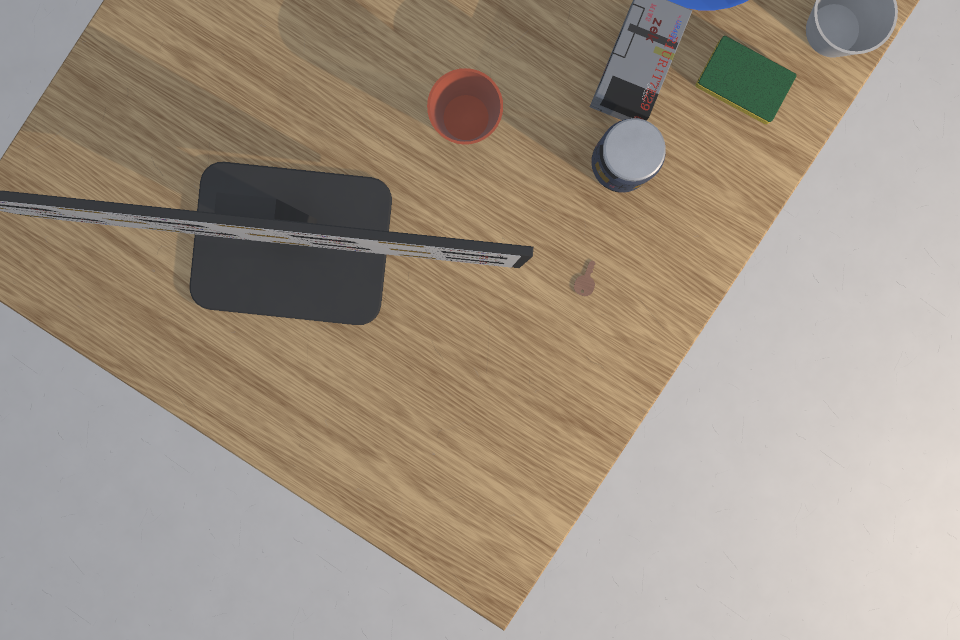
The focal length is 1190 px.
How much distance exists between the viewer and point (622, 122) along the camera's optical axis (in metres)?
1.245

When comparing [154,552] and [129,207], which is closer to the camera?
[129,207]

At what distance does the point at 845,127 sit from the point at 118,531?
1497 mm

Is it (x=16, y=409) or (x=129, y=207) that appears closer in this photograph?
(x=129, y=207)

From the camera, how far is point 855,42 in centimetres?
135.6

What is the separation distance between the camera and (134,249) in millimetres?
1364

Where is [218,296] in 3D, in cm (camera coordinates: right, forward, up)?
(-29.9, 135.5, 2.7)

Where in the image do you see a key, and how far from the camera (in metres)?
(585,281), 1.362 metres

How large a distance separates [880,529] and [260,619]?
1131mm

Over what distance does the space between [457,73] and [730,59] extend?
312 millimetres

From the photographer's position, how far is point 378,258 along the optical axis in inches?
53.32

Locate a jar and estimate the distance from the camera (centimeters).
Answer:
(628, 155), 124.5 centimeters

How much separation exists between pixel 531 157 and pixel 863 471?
1102mm

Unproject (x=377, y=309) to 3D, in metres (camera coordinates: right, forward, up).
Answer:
(-0.117, 1.355, 0.012)

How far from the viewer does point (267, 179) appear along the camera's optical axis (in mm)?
1353

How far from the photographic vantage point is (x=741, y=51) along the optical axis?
133.6 cm

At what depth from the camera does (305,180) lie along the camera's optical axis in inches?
53.27

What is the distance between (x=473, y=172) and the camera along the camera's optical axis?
136.3cm
